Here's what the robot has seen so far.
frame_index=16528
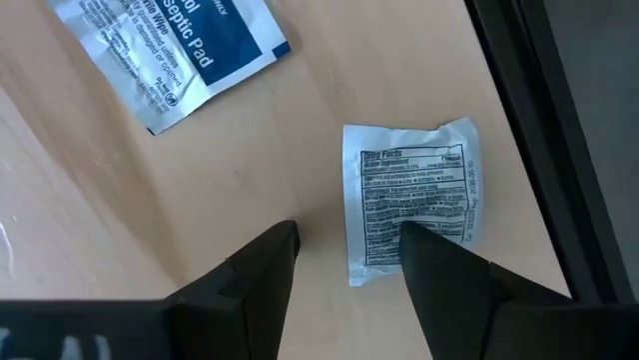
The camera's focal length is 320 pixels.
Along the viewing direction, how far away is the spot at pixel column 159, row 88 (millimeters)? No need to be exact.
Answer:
97
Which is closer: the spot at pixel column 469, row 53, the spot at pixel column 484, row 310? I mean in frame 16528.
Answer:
spot at pixel column 484, row 310
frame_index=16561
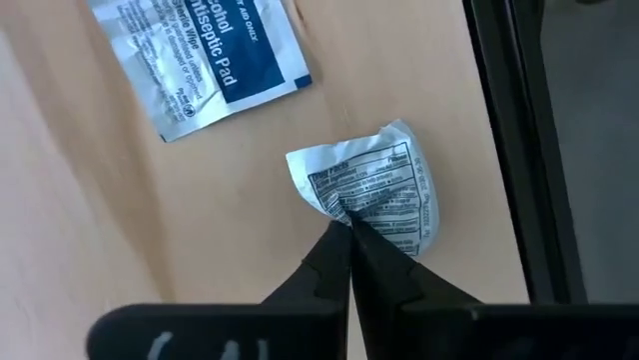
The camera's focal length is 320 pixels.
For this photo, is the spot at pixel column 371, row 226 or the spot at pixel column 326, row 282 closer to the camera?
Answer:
spot at pixel column 326, row 282
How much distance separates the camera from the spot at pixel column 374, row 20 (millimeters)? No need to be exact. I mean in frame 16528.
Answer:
95
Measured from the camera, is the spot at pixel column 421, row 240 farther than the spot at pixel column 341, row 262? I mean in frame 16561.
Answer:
Yes
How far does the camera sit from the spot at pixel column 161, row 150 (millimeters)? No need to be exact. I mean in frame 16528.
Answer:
103
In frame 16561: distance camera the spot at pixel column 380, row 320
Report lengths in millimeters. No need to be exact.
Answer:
69
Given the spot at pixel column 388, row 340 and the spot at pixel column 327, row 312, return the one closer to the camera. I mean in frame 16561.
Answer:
spot at pixel column 327, row 312
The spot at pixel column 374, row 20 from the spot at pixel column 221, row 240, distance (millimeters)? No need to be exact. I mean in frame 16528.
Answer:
86
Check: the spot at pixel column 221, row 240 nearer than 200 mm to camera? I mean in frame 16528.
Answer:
Yes
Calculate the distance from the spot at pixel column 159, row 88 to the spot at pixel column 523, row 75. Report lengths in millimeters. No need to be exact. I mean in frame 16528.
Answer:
112
